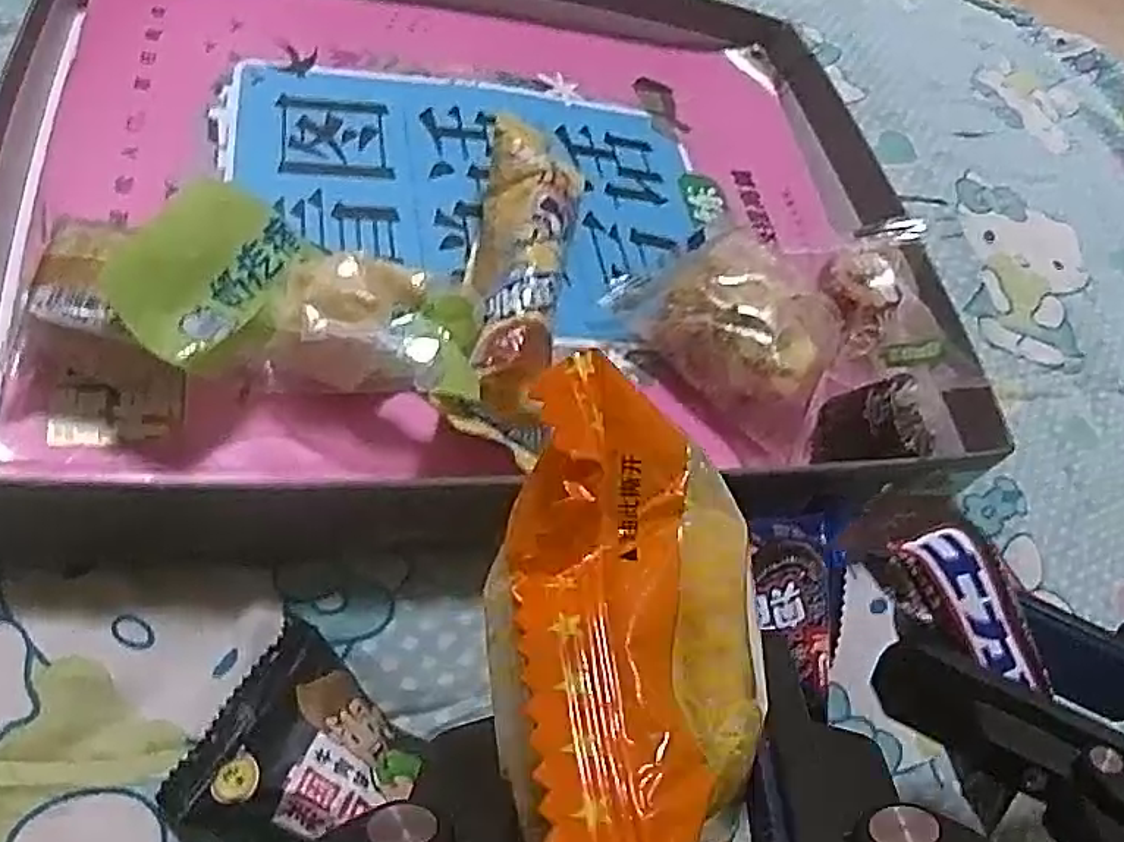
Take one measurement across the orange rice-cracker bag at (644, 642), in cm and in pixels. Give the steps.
Physical size ≈ 2.5 cm
Opposite edges: (488, 659), (754, 631)
Size in pixels = √((754 - 488)² + (659 - 631)²) = 267 px
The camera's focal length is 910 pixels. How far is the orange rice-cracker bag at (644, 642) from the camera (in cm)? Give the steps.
Depth = focal length × physical size / size in pixels = 910 × 2.5 / 267 = 8.5 cm
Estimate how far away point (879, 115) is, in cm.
42.3
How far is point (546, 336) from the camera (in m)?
0.228
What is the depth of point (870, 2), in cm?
49.4
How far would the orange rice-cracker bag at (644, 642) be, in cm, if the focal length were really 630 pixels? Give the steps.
Depth = focal length × physical size / size in pixels = 630 × 2.5 / 267 = 5.9 cm
